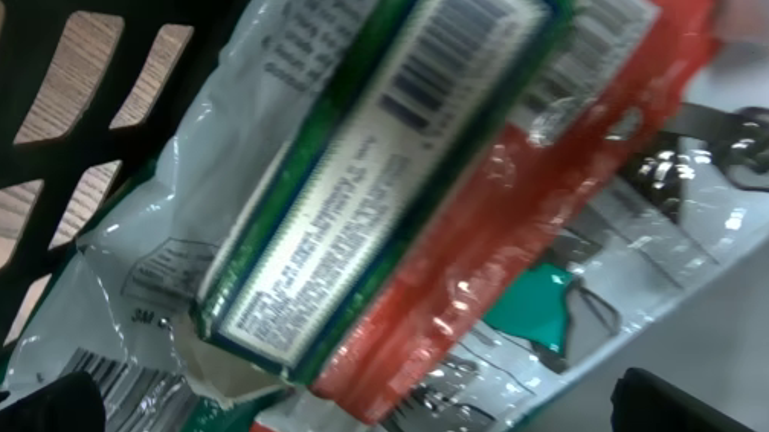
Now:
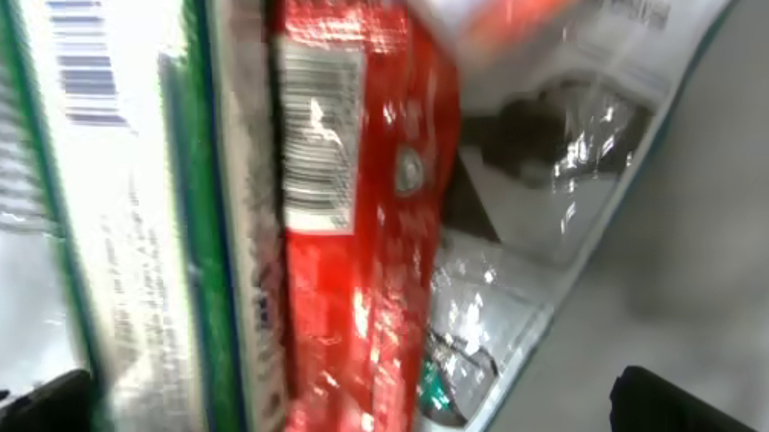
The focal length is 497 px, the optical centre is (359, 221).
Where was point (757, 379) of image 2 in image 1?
out of view
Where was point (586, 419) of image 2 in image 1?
out of view
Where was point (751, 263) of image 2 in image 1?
out of view
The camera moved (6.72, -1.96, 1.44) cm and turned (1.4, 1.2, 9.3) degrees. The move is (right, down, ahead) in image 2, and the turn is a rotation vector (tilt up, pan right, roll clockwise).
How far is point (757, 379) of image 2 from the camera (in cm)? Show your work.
Same point in image 1: out of view, so can't triangulate
Estimated depth ≈ 11.3 cm
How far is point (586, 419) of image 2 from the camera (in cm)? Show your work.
Same point in image 1: out of view, so can't triangulate
Estimated depth ≈ 12.2 cm
